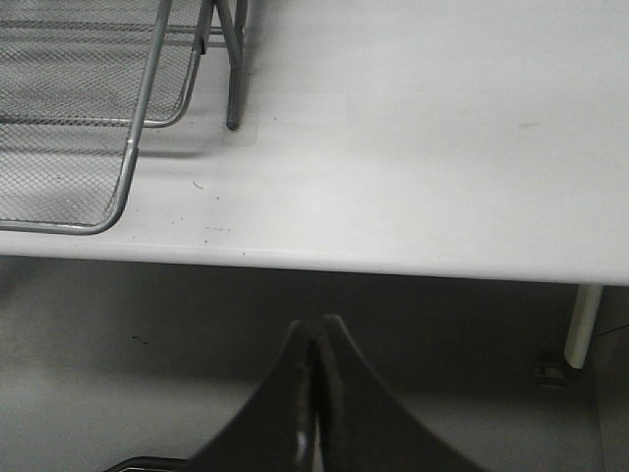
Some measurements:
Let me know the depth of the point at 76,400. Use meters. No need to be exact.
Approximately 1.07 m.
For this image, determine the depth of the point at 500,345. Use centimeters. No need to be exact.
Depth: 100 cm.
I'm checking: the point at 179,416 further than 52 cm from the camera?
yes
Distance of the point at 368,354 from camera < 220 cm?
yes
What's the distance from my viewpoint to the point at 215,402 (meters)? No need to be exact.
Depth: 1.04 m.
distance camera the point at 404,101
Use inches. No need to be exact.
I'd say 16 in.
